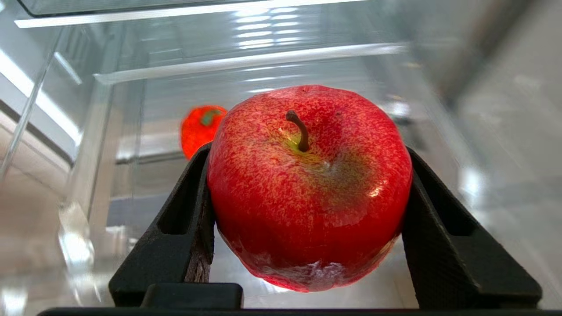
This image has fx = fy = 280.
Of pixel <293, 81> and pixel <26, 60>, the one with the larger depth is pixel <293, 81>.
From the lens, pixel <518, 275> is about 2.6 inches away.
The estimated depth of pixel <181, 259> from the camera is 2.7 inches.
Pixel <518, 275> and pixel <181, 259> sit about 3.2 inches from each other.
